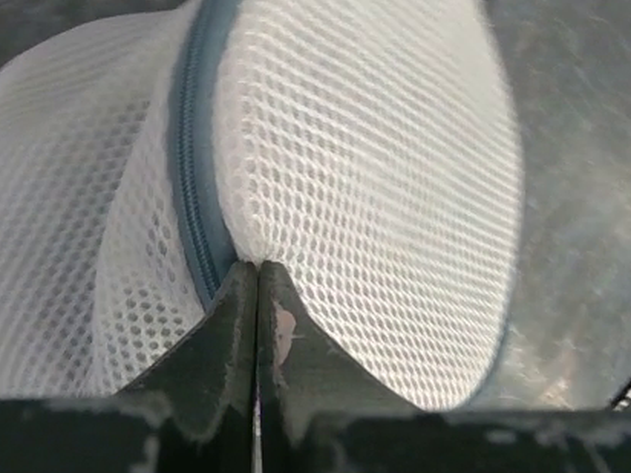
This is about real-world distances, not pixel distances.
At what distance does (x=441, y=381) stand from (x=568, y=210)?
0.229 meters

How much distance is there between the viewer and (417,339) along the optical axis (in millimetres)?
191

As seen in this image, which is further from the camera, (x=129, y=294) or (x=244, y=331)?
(x=129, y=294)

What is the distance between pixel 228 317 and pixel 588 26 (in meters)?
0.334

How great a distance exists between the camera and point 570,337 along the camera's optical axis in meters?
0.417

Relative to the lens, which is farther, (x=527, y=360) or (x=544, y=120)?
(x=527, y=360)

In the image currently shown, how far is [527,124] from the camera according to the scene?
366 millimetres

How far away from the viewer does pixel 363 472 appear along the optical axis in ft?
0.107

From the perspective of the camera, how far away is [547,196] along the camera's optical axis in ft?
1.259

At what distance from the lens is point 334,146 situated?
165mm

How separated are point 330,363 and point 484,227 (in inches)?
5.75

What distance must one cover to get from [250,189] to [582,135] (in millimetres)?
296

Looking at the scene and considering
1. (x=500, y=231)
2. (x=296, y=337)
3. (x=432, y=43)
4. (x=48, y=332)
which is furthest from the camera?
(x=500, y=231)

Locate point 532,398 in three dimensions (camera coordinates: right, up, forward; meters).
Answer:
(0.129, -0.097, 0.415)

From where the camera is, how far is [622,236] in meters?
0.415

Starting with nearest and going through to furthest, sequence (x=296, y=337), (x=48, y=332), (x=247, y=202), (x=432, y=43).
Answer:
(x=296, y=337), (x=247, y=202), (x=48, y=332), (x=432, y=43)

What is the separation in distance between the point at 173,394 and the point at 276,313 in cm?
3.4

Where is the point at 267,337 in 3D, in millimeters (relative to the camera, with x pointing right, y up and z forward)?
(-7, -15, 100)

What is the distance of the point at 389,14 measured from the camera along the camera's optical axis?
0.185m

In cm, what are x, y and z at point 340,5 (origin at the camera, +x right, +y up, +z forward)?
(0.6, 6.0, 17.0)

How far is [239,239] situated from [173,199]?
0.018 meters

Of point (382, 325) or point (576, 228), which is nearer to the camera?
point (382, 325)

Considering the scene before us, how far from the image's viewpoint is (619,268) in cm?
42.1
